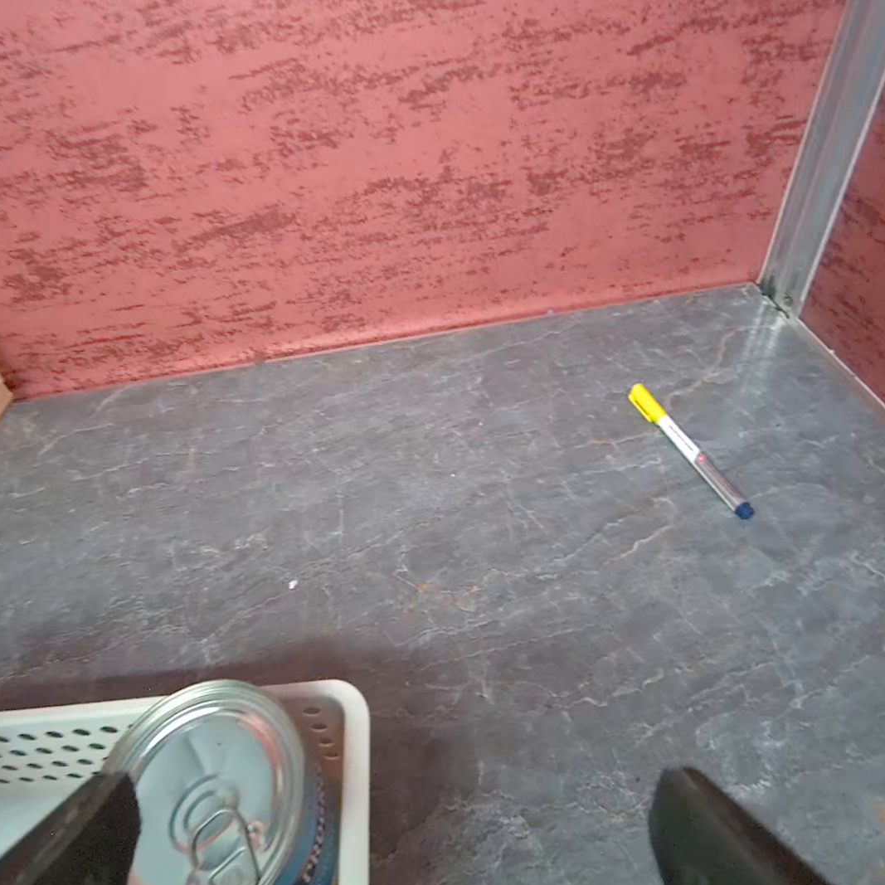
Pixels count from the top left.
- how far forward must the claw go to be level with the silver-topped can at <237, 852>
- about 5.7 centimetres
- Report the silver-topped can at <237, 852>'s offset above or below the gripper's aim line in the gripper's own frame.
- down: 10.4 centimetres
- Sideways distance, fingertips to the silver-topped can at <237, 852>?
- left: 5.2 centimetres
